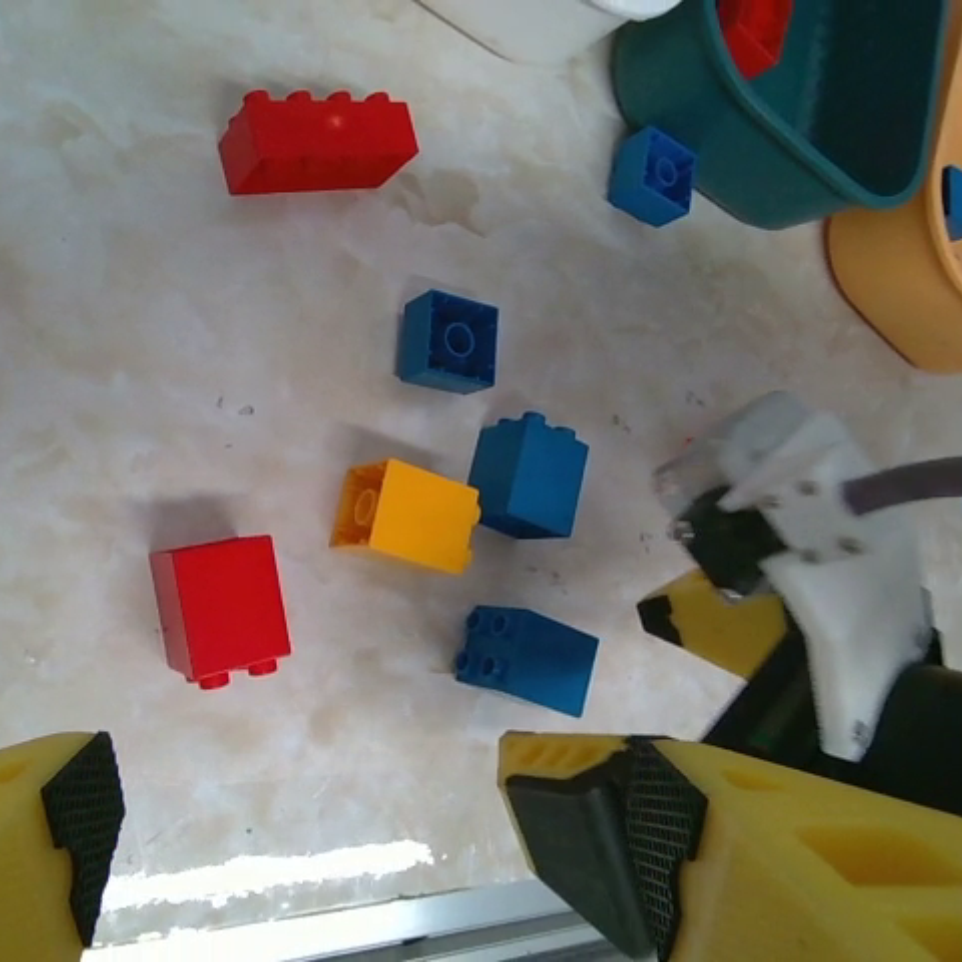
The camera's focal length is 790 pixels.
Question: To grasp the small blue brick at <518, 652>, what opening width is needed?
[A] 9.6 cm
[B] 5.4 cm
[C] 3.1 cm
Answer: [C]

Question: What is the real-world size of the red lego at <287, 145> at its longest?
[A] 6.9 cm
[B] 3.3 cm
Answer: [A]

Question: Is the red lego at <287, 145> more than 6 cm in width?
[A] No
[B] Yes
Answer: [A]

Question: Estimate the actual length of the small blue brick at <518, 652>.
[A] 16.9 cm
[B] 9.1 cm
[C] 4.9 cm
Answer: [C]

Question: For this image, determine the depth of the dark teal tub.
[A] 26.6 cm
[B] 69.2 cm
[C] 16.5 cm
[D] 42.9 cm
Answer: [D]

Question: distance camera the red lego at <287, 145>
[A] 16.7 cm
[B] 10.6 cm
[C] 26.1 cm
Answer: [C]

